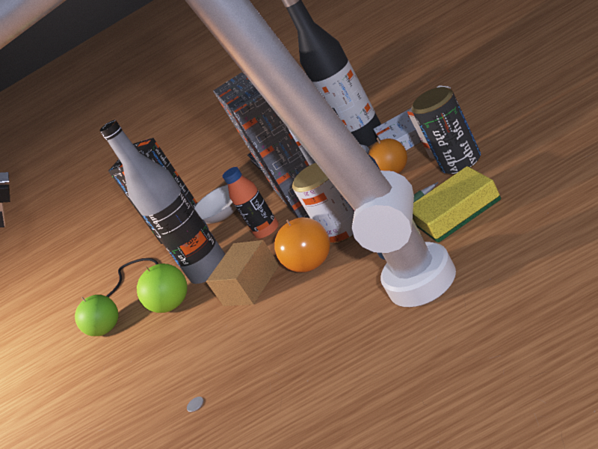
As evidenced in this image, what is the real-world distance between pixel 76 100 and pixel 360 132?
167.6 cm

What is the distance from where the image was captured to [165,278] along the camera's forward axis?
131.8 centimetres

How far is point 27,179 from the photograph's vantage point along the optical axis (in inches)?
94.11

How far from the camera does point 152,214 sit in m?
1.314

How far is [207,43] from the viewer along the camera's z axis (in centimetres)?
261.3

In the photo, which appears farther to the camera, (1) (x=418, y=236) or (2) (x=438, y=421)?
(1) (x=418, y=236)

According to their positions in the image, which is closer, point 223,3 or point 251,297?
point 223,3

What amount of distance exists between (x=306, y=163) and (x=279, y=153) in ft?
0.161

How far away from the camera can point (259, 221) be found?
138.7 cm

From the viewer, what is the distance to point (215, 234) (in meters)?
1.502

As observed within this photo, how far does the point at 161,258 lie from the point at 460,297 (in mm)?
683

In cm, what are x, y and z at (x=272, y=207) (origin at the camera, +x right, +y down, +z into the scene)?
(-4.7, -3.0, 147.7)

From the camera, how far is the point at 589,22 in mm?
1446

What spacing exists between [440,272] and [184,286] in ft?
1.560

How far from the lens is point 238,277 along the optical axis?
1.228 metres

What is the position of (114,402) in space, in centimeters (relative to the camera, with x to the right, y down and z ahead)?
(-27.3, 26.3, 122.2)

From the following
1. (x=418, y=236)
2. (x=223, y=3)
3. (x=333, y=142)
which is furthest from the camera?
(x=418, y=236)
